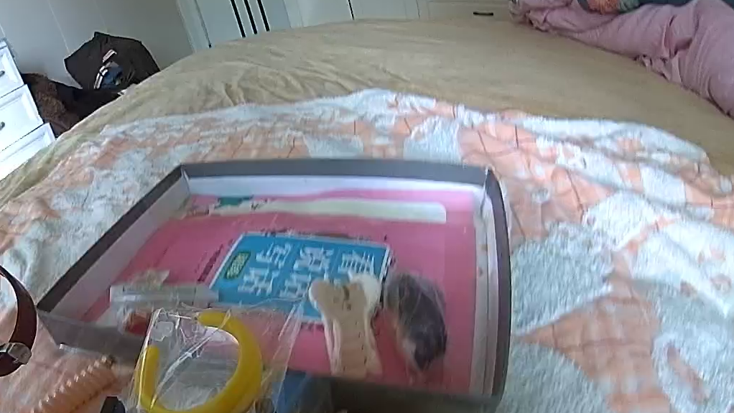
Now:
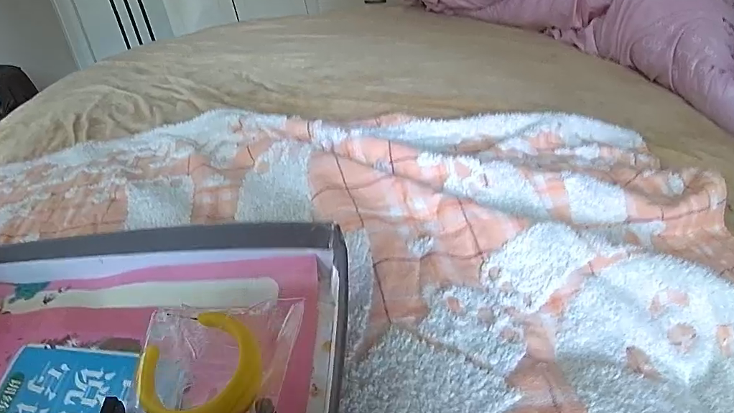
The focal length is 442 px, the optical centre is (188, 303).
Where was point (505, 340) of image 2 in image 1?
[600, 259]
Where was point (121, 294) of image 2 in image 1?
[324, 205]
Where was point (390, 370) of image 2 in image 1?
[528, 263]
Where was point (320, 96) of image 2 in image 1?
[452, 91]
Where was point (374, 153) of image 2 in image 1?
[504, 134]
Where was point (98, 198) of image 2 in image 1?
[278, 144]
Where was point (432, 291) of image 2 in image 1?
[550, 224]
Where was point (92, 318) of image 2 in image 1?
[302, 219]
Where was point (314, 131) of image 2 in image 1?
[458, 112]
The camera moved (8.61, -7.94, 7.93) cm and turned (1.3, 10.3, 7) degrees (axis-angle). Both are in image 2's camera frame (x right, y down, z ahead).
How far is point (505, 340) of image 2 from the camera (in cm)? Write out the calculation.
Match in image 1: (600, 259)
Lens distortion: too large to triangulate
Depth by eye ~ 18.5 cm
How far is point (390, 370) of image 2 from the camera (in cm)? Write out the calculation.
Match in image 1: (528, 263)
Lens distortion: too large to triangulate
Depth by eye ~ 19.5 cm
